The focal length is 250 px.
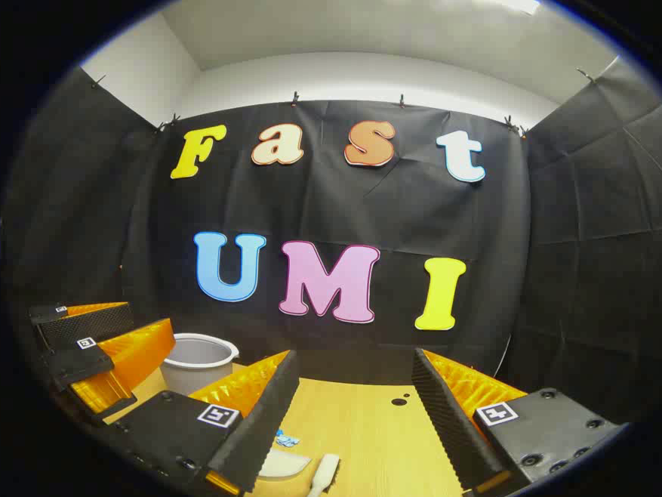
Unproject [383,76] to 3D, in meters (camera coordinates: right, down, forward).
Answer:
(0.221, -0.935, 0.853)

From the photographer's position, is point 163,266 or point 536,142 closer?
point 536,142

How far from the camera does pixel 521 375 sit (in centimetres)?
54.3

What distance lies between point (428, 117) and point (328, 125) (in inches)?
16.08

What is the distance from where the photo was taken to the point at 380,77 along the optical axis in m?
0.854

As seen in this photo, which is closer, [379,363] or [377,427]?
[377,427]

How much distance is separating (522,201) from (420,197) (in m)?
0.429

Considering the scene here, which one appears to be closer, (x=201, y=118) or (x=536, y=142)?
(x=536, y=142)

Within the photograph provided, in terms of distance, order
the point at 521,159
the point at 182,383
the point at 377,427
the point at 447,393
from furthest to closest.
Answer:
the point at 521,159, the point at 377,427, the point at 182,383, the point at 447,393

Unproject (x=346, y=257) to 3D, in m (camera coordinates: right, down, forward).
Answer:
(0.050, 0.033, 0.796)

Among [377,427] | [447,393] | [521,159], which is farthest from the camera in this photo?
[521,159]

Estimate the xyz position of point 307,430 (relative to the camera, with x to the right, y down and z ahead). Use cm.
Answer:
(-7.7, 54.1, 45.9)

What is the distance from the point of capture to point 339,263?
798mm

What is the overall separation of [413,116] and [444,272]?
0.705 m

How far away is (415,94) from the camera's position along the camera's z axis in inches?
32.35

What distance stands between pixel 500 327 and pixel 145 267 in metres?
1.528

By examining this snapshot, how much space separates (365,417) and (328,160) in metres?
0.975

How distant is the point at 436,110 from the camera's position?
78.6 centimetres

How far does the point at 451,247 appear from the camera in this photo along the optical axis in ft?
2.498

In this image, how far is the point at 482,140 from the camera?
749 mm

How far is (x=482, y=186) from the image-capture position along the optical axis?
2.469 ft

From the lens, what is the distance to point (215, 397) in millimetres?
79

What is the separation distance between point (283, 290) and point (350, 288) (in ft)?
0.773
